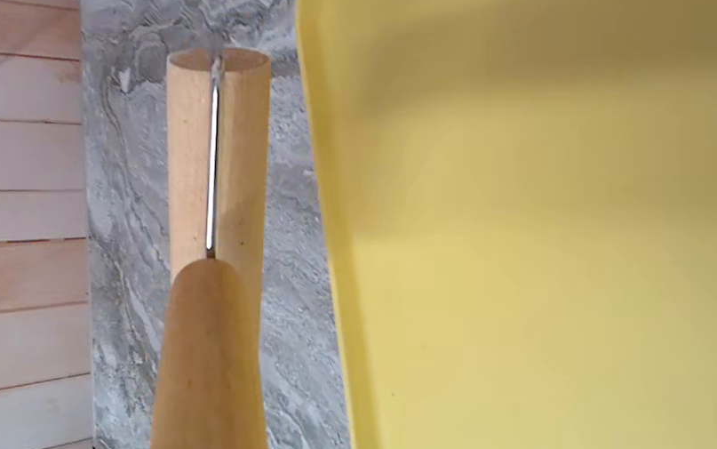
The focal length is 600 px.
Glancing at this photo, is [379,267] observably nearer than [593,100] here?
No

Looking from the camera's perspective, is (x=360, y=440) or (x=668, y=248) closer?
(x=668, y=248)

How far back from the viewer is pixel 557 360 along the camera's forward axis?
0.21 m

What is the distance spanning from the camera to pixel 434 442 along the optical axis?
0.25 metres

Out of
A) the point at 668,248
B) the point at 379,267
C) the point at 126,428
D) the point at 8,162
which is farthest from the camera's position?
the point at 8,162

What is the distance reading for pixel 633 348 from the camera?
7.68 inches

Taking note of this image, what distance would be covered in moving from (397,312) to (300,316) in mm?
69

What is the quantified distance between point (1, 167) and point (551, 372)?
0.53 m

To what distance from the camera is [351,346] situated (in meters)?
0.26

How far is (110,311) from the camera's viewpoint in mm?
484

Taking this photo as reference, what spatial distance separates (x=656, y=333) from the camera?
0.627ft

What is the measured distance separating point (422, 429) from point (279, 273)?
0.10 metres

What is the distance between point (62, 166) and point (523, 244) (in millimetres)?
516

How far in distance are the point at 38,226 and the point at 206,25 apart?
0.34 m

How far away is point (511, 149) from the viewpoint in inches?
8.45

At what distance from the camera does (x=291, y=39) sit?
0.972 feet

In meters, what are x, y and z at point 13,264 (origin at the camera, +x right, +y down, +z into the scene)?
(-0.351, 0.041, 0.550)

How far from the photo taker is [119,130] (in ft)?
1.50

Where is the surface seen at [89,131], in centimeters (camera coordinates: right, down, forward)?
(-24.9, -8.0, 50.7)

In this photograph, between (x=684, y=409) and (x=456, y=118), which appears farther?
(x=456, y=118)

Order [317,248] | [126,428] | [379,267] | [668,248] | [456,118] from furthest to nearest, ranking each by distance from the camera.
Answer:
[126,428], [317,248], [379,267], [456,118], [668,248]

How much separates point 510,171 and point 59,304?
0.53 m

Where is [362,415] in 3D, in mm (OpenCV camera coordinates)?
(-2, 73, 264)
